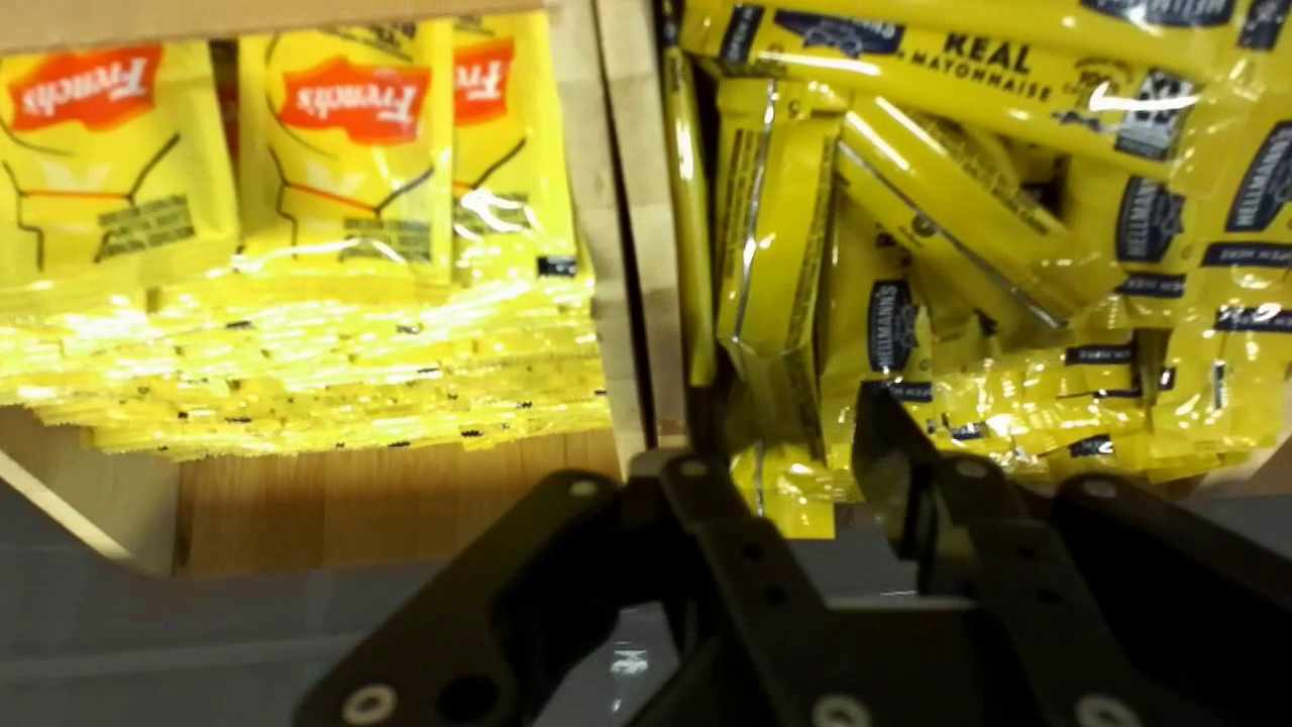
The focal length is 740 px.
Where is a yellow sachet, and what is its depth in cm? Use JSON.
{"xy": [118, 223], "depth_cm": 11.5}
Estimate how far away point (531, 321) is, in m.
0.149
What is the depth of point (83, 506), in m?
0.204
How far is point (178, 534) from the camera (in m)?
0.240
